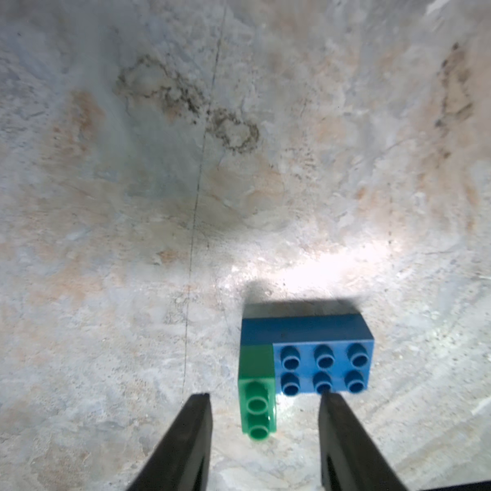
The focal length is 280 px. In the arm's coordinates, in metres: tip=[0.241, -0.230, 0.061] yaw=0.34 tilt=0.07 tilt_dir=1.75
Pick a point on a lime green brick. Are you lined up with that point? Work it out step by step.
Lime green brick: pixel (255, 363)
Where the gripper would land: (262, 308)
Error right in the picture ≈ -0.003 m
Error up in the picture ≈ -0.008 m
Picture right, in the arm's axes = (cos(yaw), sin(yaw)) = (cos(0.34), sin(0.34)) = (0.943, 0.333)
Picture up, in the arm's axes = (-sin(yaw), cos(yaw)) = (-0.333, 0.943)
Move = error right × picture right + error up × picture up = -0.003 × (0.943, 0.333) + (-0.008) × (-0.333, 0.943) = (0.000, -0.009) m
New position = tip + move = (0.241, -0.230) + (0.000, -0.009) = (0.241, -0.239) m
Length of the move = √(0.000² + (-0.009)²) = 0.009 m
Lined up (within 0.02 m)? 0.009 < 0.02, so yes
